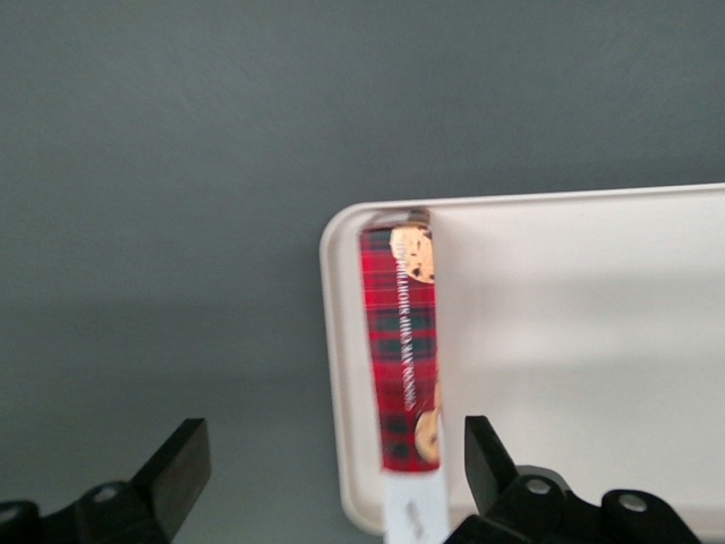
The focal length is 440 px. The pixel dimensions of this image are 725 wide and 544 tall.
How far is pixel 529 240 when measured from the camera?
28.5 cm

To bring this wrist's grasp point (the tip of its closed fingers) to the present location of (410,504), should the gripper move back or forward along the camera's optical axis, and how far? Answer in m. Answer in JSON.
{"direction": "forward", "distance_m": 0.071}

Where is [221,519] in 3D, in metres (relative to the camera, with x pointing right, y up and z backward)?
(-0.118, -0.198, -0.358)

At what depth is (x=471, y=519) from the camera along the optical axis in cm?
8.6

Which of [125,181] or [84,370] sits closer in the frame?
[125,181]

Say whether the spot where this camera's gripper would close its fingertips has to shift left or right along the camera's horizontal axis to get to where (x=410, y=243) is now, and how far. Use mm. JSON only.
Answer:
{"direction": "right", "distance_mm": 33}

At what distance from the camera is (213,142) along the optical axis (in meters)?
0.286

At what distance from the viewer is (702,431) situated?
0.300 metres

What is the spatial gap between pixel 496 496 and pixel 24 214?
349 millimetres

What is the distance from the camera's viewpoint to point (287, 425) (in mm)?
335

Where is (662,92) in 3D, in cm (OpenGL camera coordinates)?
(17.6, 11.0, -25.9)

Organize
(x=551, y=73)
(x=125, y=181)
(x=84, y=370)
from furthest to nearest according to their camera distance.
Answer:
(x=84, y=370)
(x=125, y=181)
(x=551, y=73)

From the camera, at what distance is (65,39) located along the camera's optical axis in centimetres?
27.7

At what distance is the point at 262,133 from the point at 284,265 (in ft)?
0.290

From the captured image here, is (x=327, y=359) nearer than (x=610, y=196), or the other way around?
(x=610, y=196)

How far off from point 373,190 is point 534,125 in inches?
4.19

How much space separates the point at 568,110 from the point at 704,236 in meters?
0.117

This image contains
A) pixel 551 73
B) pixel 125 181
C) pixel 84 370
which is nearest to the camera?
pixel 551 73

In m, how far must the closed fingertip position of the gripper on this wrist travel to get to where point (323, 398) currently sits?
0.168

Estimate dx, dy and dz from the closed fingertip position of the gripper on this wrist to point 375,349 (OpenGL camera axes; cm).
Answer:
(1.7, 1.7, -5.4)

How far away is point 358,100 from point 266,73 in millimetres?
60

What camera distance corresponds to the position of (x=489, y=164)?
0.275m

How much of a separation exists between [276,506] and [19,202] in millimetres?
294

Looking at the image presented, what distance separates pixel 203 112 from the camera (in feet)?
0.926

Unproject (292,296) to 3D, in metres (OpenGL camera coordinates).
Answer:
(-0.051, -0.013, -0.310)

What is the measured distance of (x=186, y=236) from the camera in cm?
30.2

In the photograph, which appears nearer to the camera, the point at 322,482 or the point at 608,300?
the point at 608,300
